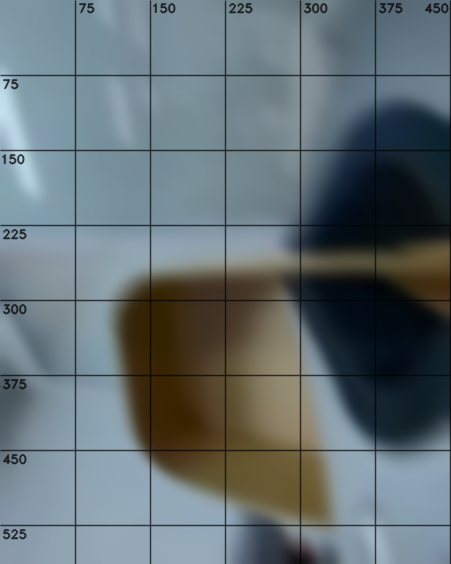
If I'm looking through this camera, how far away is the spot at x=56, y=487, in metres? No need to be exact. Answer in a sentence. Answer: As far as I can tell, the spot at x=56, y=487 is 1.36 metres from the camera.
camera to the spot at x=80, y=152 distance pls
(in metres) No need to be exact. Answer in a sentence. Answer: In this image, the depth of the spot at x=80, y=152 is roughly 0.85 metres.
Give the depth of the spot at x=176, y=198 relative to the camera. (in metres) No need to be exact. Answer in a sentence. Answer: From the lens, the spot at x=176, y=198 is about 0.98 metres away.
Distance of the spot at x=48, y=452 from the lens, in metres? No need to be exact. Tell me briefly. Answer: The scene depth at the spot at x=48, y=452 is 1.52 metres.
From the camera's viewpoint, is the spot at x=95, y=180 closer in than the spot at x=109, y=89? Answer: Nope
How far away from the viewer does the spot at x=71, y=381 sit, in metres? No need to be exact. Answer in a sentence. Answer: The camera sees the spot at x=71, y=381 at a depth of 1.71 metres.
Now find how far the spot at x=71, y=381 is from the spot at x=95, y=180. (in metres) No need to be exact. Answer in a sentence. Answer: The spot at x=71, y=381 lies at a distance from the spot at x=95, y=180 of about 1.48 metres.
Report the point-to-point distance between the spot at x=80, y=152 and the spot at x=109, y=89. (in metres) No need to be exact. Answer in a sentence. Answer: The estimated distance from the spot at x=109, y=89 to the spot at x=80, y=152 is 0.25 metres.
